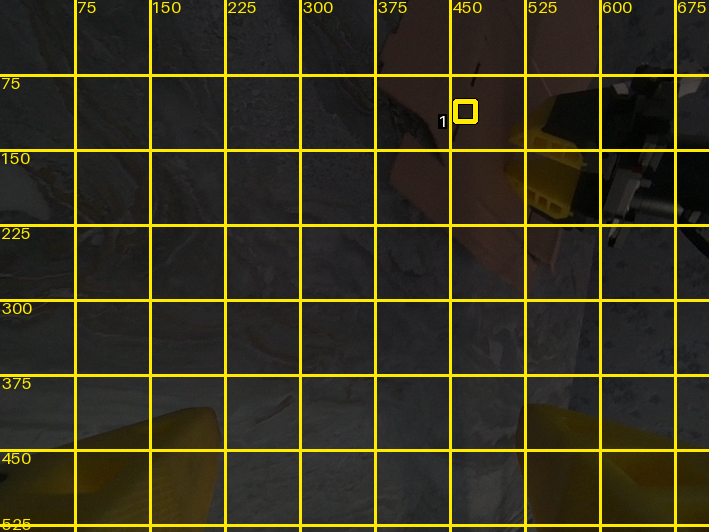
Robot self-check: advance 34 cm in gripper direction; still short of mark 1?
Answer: No
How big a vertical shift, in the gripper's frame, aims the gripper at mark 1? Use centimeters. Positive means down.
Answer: -3.9
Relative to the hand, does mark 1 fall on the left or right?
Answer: right
